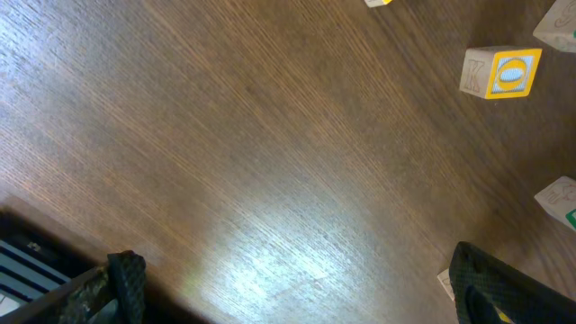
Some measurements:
Question: I wonder if the spot at (77, 29) is further away from the camera than the spot at (471, 242). Reply YES or NO.
Answer: NO.

Question: I wonder if the spot at (45, 200) is further away from the camera than the spot at (535, 45). Reply YES or NO.
Answer: YES.

Question: I wonder if the spot at (13, 99) is further away from the camera than the spot at (307, 285). Reply YES or NO.
Answer: NO.

